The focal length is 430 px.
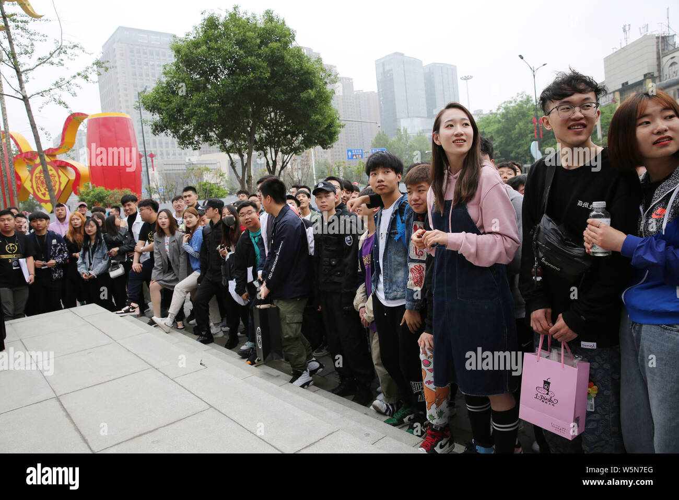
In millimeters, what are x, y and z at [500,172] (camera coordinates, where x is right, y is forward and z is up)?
(2041, 5477, 982)

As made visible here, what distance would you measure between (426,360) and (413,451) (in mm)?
623

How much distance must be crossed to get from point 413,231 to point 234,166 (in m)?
15.4

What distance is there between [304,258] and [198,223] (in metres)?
3.05

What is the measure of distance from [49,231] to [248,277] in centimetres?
456

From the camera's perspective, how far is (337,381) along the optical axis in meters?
4.71

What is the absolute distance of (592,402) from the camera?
210cm

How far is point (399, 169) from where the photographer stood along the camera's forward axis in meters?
3.48

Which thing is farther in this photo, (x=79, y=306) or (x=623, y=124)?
(x=79, y=306)

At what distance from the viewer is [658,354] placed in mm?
1796

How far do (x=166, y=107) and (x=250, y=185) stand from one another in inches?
195

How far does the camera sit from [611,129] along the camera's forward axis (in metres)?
2.03

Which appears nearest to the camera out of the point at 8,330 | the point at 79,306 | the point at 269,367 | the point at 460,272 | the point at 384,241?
the point at 460,272

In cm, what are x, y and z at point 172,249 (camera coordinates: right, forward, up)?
(-258, 669, 1)

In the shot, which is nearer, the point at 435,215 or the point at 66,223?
the point at 435,215

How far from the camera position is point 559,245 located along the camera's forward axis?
2104mm

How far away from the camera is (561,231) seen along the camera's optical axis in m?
2.14

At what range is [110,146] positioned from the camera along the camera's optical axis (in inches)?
1139

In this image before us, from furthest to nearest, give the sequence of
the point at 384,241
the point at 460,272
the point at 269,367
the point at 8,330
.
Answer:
1. the point at 8,330
2. the point at 269,367
3. the point at 384,241
4. the point at 460,272

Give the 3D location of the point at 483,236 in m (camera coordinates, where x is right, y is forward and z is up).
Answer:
(0.77, 2.30, 0.07)

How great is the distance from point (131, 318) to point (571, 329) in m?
6.55

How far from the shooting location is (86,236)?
25.2ft

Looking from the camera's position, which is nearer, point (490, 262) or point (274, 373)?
point (490, 262)
